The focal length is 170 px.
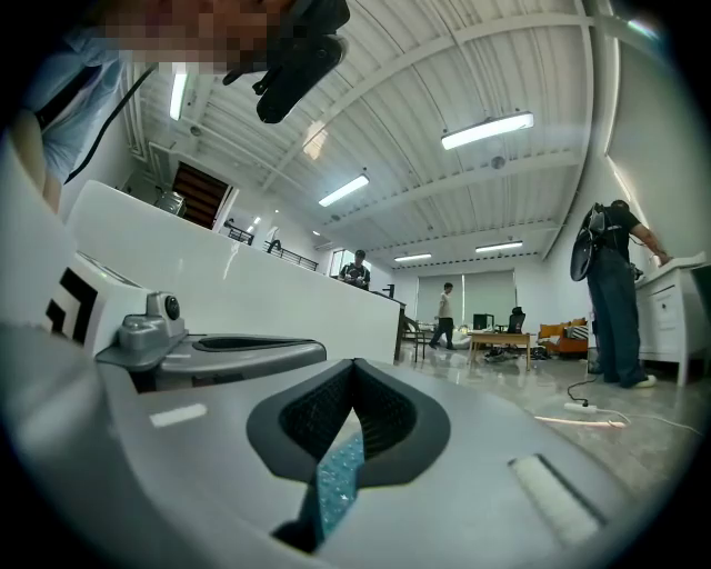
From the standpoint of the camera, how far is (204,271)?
1.097 feet

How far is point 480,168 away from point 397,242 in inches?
117.85

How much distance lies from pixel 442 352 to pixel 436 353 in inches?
14.00

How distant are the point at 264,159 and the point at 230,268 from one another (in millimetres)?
3060

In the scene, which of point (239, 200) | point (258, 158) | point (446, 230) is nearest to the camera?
point (258, 158)

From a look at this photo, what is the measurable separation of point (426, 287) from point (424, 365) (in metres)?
3.758

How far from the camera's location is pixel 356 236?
4.706 m

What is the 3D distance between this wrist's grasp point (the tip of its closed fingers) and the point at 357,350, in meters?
0.663

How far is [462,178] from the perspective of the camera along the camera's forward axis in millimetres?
2175

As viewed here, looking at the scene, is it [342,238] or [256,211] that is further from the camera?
[342,238]

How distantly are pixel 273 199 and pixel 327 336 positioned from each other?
13.049ft

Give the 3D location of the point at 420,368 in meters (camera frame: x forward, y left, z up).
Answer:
(1.662, -0.716, -0.974)

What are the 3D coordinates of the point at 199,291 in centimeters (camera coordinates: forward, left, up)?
(32.3, 37.9, -2.9)

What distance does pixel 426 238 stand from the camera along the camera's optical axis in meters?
4.326

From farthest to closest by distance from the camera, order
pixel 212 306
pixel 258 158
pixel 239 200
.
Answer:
pixel 239 200, pixel 258 158, pixel 212 306

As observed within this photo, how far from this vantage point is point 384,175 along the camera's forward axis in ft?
8.265

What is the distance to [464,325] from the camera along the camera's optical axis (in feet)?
14.347

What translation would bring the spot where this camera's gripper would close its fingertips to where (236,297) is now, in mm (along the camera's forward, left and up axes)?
(284, 308, 7)

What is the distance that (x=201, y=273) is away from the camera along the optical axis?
0.328 metres

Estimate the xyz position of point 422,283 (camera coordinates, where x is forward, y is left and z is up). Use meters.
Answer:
(5.290, -2.203, -0.132)

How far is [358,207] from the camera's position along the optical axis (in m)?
3.481

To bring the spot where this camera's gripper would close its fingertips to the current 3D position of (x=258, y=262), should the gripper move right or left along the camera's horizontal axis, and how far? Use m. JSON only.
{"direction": "left", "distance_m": 0.268}

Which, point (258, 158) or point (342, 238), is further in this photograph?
point (342, 238)

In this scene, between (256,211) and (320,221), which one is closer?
(256,211)

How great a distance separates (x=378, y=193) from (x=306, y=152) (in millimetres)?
1480

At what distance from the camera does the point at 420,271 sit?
5418 millimetres

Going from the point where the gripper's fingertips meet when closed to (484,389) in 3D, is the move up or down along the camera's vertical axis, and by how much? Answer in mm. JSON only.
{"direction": "down", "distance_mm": 782}
